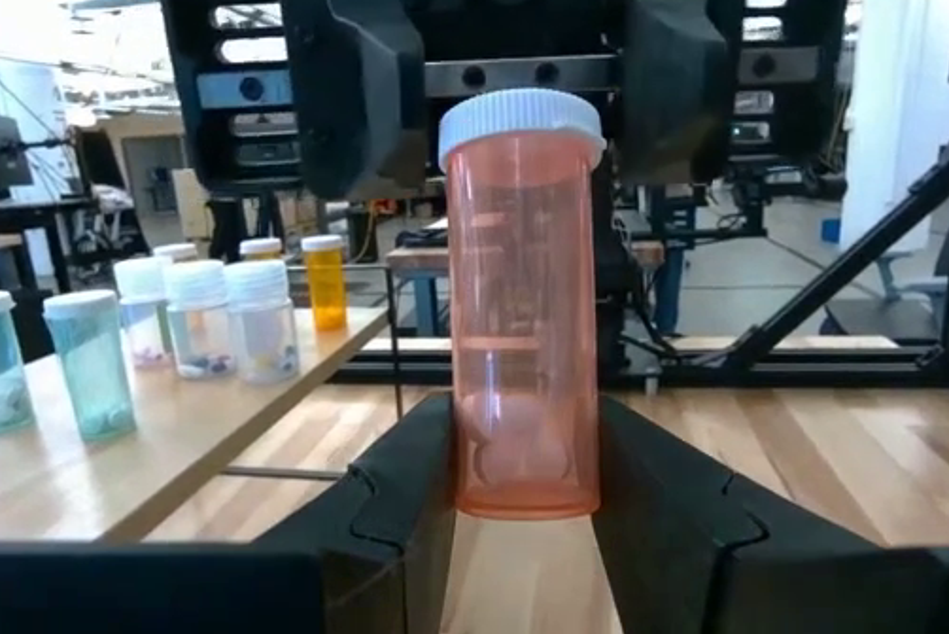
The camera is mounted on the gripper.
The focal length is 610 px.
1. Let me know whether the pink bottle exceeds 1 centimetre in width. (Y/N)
Y
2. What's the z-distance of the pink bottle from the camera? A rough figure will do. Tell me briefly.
Close to 9 centimetres.
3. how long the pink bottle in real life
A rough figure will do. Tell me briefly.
About 7 centimetres.
